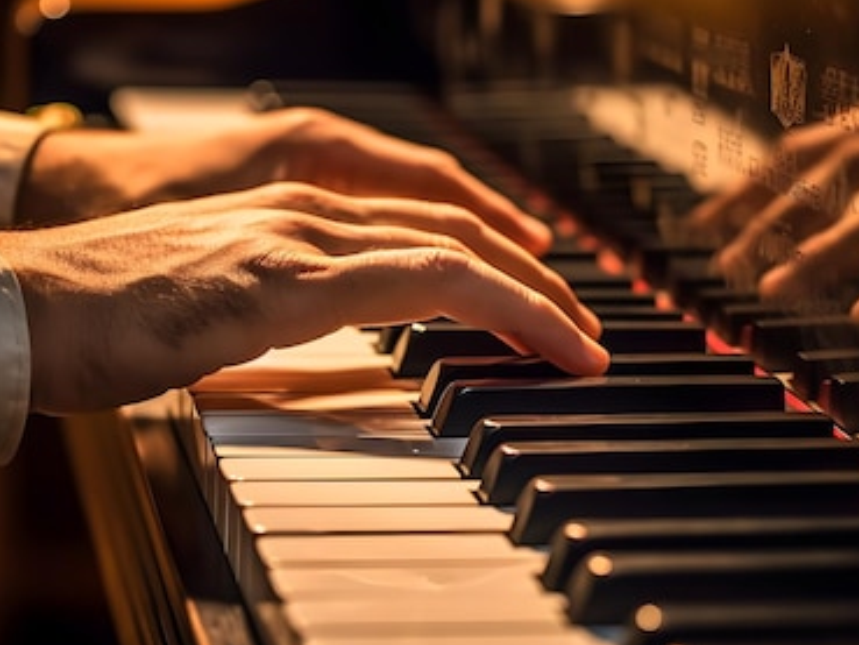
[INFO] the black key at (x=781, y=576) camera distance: 657 millimeters
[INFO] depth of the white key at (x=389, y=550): 694 millimeters
